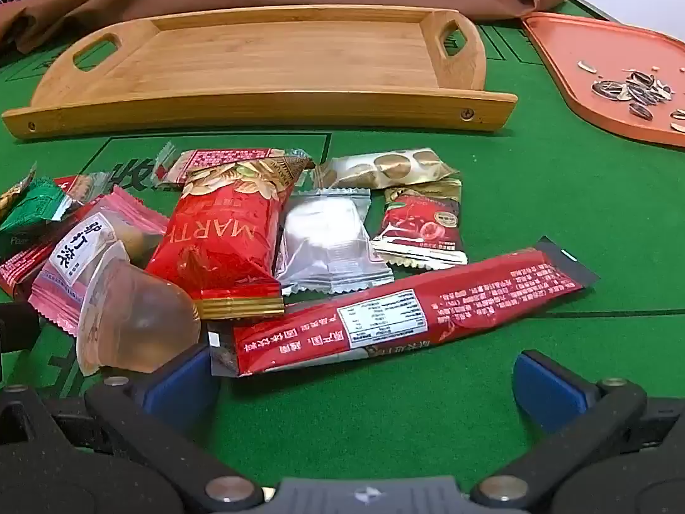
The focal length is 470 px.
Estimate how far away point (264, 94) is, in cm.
27.7
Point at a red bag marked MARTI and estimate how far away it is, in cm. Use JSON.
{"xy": [224, 243], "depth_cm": 16.2}
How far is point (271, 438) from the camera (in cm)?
13.9
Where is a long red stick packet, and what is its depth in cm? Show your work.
Location: (407, 312)
Endpoints: (396, 281), (415, 348)
Apparent span = √((415 - 396)² + (348 - 281)²) = 70 px
Real span ≈ 2.5 cm
Distance from the camera = focal length × real span / apparent span = 470 × 2.5 / 70 = 16.8 cm
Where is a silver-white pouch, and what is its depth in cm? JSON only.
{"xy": [331, 243], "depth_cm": 18.4}
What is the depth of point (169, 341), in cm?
14.0
